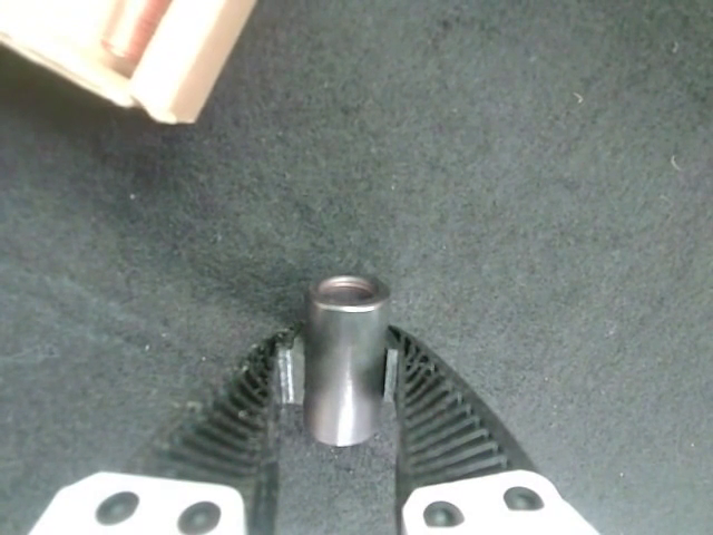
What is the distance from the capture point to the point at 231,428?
0.091 meters

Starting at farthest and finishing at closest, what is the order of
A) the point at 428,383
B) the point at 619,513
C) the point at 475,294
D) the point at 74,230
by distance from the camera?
1. the point at 619,513
2. the point at 475,294
3. the point at 74,230
4. the point at 428,383

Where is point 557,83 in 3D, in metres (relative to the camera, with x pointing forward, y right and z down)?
(0.141, 0.057, -0.049)

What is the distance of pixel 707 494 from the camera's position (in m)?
0.181

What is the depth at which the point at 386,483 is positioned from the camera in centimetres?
15.7

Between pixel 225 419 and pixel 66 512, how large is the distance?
29 millimetres

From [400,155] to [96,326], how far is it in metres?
0.093

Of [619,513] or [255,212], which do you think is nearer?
[255,212]

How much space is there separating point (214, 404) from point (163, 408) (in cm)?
5.4

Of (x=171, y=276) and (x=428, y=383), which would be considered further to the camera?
(x=171, y=276)

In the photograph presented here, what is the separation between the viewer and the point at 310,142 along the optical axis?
134 millimetres

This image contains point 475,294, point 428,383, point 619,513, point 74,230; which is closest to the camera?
point 428,383

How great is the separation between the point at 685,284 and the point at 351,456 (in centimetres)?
11.8

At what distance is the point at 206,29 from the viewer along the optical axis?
3.16 inches

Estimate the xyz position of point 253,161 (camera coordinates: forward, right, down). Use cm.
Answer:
(13.2, -2.6, -2.6)

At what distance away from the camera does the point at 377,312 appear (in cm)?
11.2

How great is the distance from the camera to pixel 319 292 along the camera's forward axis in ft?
0.378

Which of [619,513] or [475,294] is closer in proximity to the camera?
[475,294]

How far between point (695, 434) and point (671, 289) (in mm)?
55

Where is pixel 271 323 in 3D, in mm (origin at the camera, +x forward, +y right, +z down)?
(141, -22, 18)

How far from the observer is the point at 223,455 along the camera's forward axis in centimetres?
8.6

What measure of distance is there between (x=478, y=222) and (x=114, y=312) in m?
0.103

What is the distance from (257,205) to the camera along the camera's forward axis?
135 mm
